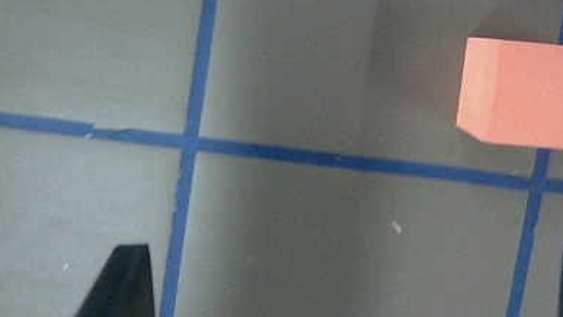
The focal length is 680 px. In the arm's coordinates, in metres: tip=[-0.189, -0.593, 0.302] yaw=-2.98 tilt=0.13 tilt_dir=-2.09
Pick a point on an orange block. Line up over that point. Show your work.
Orange block: pixel (524, 89)
Going straight down, the gripper lands at: (296, 107)
Offset right in the picture ≈ 0.134 m
Offset up in the picture ≈ 0.015 m
Picture right, in the arm's axes = (cos(yaw), sin(yaw)) = (cos(-2.98), sin(-2.98)) = (-0.987, -0.161)
Picture up, in the arm's axes = (-sin(yaw), cos(yaw)) = (0.161, -0.987)
Move = offset right × picture right + offset up × picture up = 0.134 × (-0.987, -0.161) + 0.015 × (0.161, -0.987) = (-0.130, -0.036) m
Target = tip + move = (-0.189, -0.593) + (-0.130, -0.036) = (-0.319, -0.629) m
Distance to move = √((-0.130)² + (-0.036)²) = 0.135 m
Already lined up (within 0.02 m)? 0.135 ≥ 0.02, so no
